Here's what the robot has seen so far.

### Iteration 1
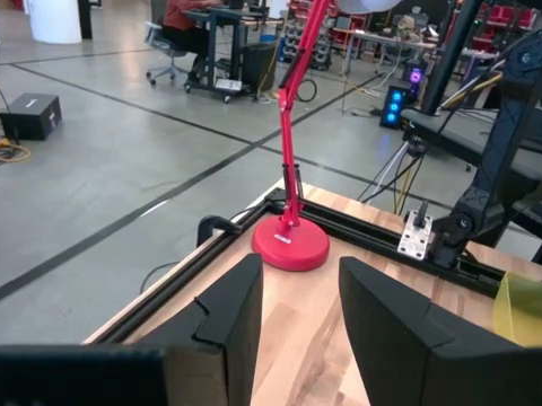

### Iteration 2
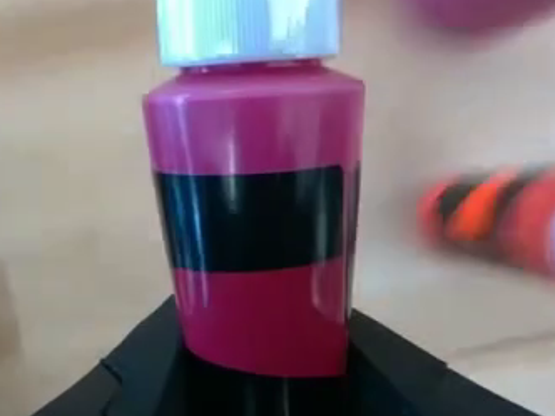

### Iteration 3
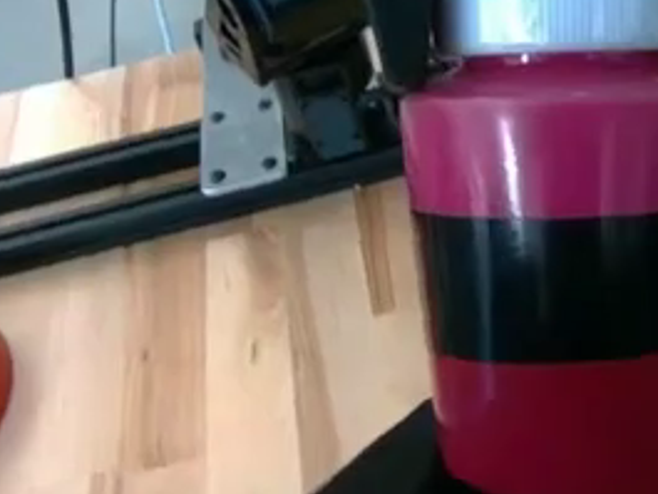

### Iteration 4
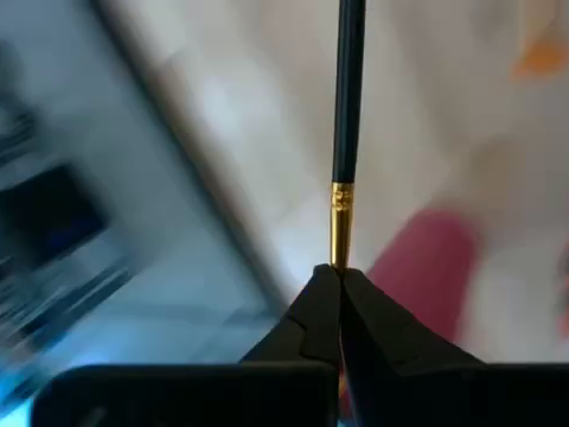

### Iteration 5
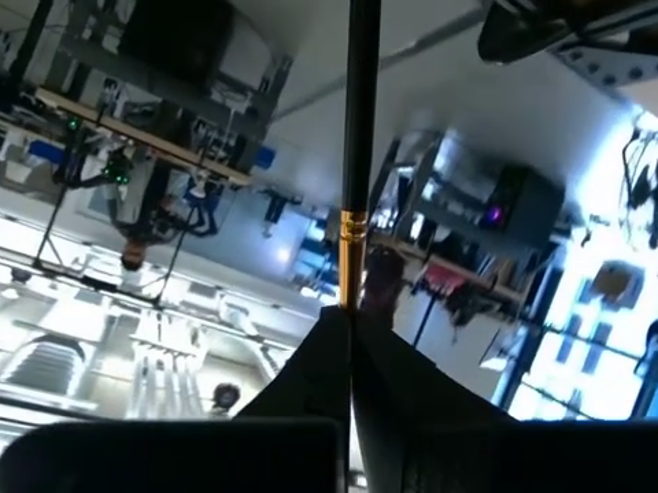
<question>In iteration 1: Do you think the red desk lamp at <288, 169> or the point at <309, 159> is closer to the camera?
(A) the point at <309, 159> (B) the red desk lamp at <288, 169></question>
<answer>(B) the red desk lamp at <288, 169></answer>
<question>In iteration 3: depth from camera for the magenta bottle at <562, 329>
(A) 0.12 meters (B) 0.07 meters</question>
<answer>(B) 0.07 meters</answer>
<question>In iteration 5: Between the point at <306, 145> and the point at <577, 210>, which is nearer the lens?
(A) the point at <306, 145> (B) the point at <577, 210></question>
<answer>(B) the point at <577, 210></answer>
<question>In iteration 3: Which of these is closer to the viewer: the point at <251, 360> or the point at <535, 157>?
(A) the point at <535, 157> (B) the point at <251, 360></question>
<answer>(A) the point at <535, 157></answer>
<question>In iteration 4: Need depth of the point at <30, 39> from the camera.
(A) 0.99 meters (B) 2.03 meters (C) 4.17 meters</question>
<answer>(B) 2.03 meters</answer>
